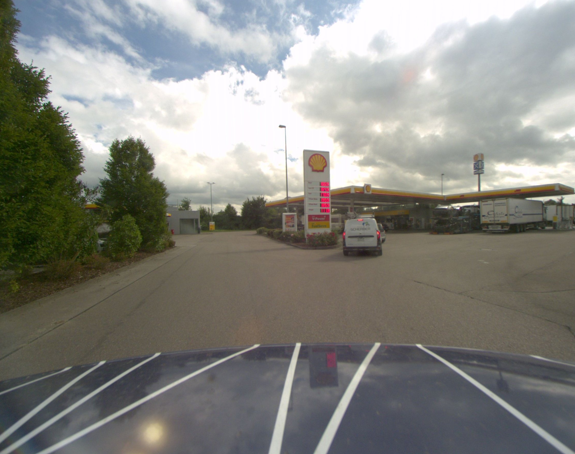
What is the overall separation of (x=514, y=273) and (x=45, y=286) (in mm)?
13011

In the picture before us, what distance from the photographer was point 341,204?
4451 cm

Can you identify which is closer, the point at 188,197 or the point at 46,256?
the point at 46,256

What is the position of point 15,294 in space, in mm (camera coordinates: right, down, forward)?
(-5606, 1397, 5145)

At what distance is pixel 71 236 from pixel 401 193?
32.8m

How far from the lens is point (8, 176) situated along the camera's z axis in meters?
3.51

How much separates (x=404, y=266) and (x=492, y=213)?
2577 cm

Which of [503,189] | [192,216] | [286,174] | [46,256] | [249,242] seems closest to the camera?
[46,256]

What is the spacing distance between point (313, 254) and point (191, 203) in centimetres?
5810

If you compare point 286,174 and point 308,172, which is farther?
point 286,174

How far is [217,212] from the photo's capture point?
66.4 meters

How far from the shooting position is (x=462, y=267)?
313 inches

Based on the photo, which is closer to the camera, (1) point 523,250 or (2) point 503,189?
(1) point 523,250

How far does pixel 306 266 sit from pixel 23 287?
25.5 ft

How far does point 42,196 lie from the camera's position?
430cm

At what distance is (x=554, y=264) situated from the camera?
798cm

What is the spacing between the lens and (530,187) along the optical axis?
1126 inches

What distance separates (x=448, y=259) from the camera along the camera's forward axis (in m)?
9.71

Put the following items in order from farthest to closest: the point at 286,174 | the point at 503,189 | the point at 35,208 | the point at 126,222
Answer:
the point at 503,189 > the point at 286,174 > the point at 126,222 > the point at 35,208

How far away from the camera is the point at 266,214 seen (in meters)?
67.7

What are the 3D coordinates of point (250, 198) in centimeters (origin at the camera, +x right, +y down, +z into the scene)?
(-1031, -826, 6736)

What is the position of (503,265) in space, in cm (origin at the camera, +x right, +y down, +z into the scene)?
(784, 141, 811)

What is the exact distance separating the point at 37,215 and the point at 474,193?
44.2 metres
